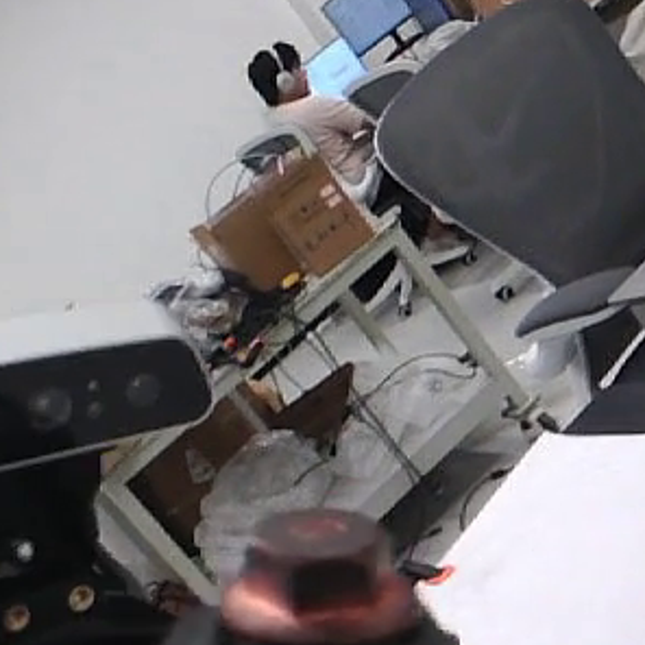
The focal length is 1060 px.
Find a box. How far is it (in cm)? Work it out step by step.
Pixel: (317, 218)
Endpoints: (284, 176), (345, 255)
Apparent size = √((345 − 284)² + (255 − 176)²) = 100 px
True size ≈ 23.1 cm
Distance = focal length × true size / apparent size = 1060 × 23.1 / 100 = 244.9 cm
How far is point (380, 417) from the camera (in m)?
2.846
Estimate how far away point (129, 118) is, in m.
3.991
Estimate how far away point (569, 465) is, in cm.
81.1
